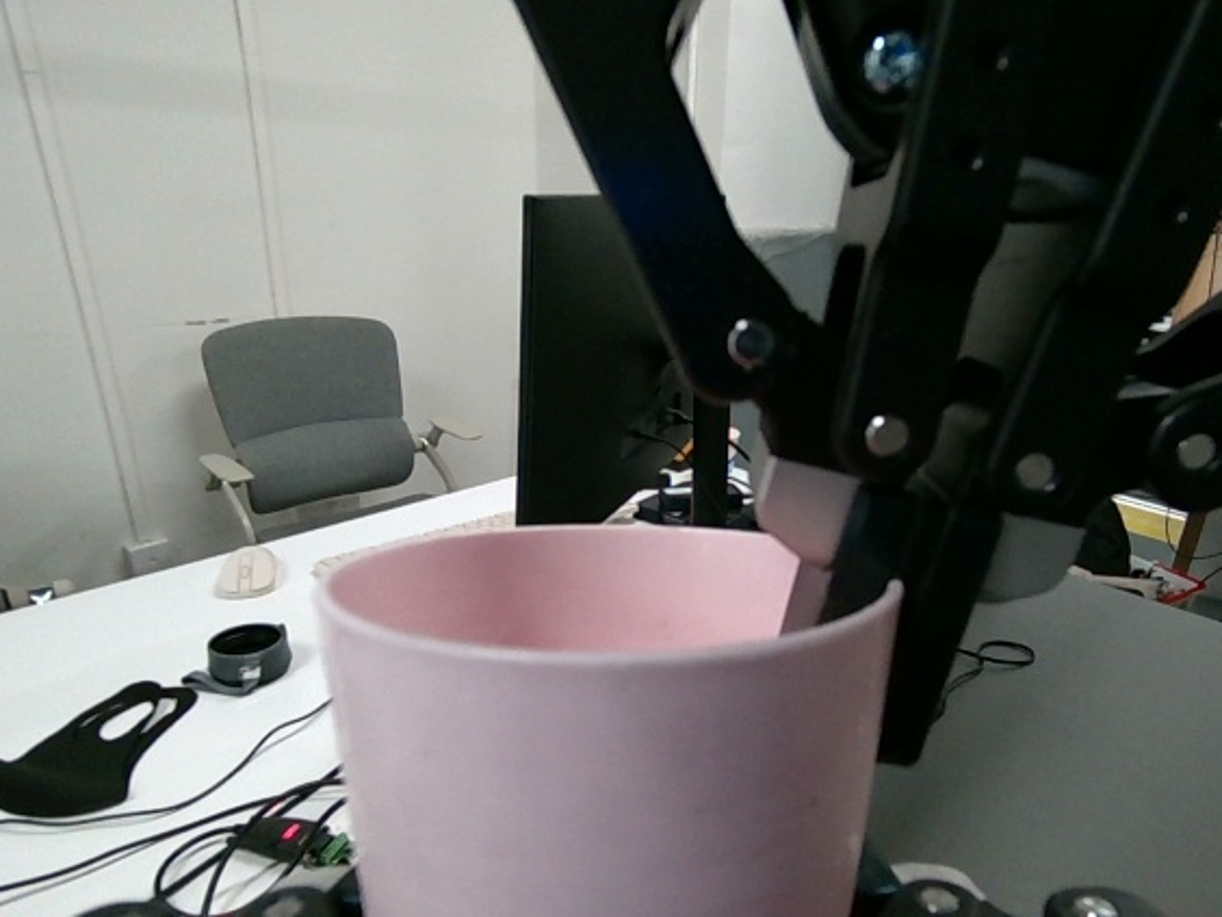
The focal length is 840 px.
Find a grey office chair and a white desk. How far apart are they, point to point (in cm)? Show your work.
Grey office chair: pixel (321, 421), depth ≈ 204.5 cm
White desk: pixel (146, 651), depth ≈ 87.8 cm
Gap across the image ≈ 51.2 cm
Depth gap = 204.5 − 87.8 = 116.7 cm
Distance = √(gap across the image² + depth gap²) = √(51.2² + 116.7²) = 127.4 cm
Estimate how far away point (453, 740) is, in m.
0.076
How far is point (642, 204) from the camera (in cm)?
9.8
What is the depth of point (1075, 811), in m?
0.706
